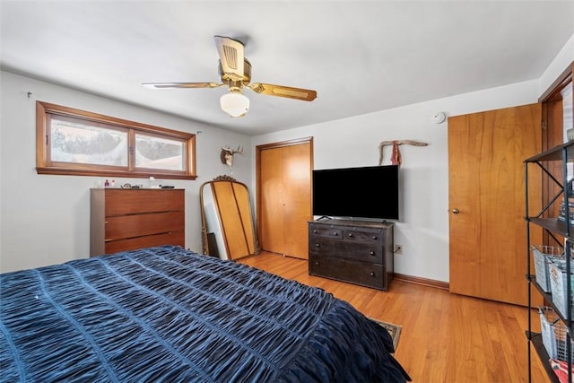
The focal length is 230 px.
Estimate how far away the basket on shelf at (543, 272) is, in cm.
125.1
